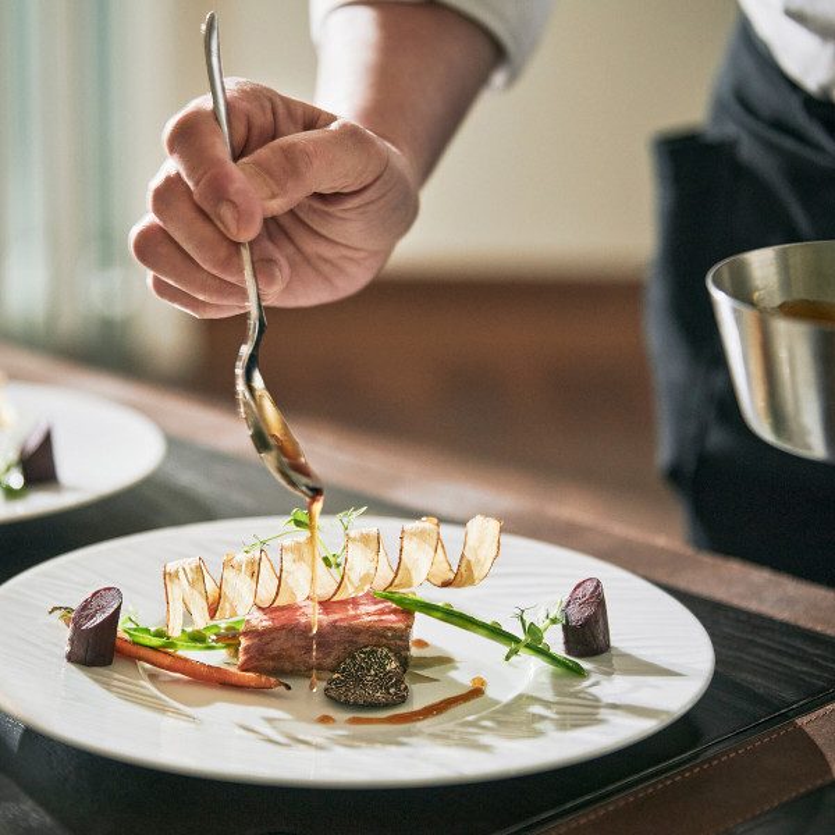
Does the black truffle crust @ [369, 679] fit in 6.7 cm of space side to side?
Yes
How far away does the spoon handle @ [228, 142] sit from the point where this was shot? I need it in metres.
0.708 m.
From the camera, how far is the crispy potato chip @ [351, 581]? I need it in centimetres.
Depth: 70.2 cm.
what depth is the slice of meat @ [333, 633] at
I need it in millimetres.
That's 688 mm.
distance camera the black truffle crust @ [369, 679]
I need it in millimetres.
It's roughly 643 mm from the lens.
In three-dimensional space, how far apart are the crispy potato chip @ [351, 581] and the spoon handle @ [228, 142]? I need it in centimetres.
They're about 18.1 cm apart.
